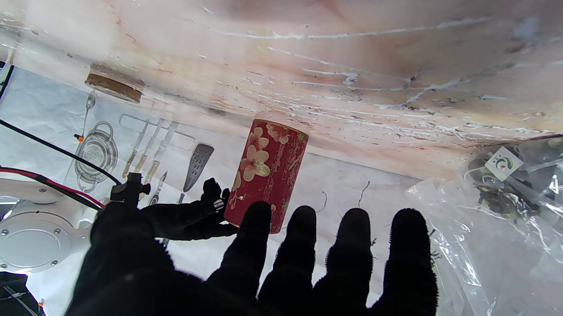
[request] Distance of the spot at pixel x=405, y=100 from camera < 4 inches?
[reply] No
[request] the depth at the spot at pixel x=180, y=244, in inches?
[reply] 28.9 inches
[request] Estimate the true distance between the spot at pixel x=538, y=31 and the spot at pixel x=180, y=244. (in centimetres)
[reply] 81.9 centimetres
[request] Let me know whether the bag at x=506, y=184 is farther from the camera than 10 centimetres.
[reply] Yes
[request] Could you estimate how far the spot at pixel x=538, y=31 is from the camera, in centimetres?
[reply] 7.9 centimetres
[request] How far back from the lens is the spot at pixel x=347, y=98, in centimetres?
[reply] 18.9 centimetres
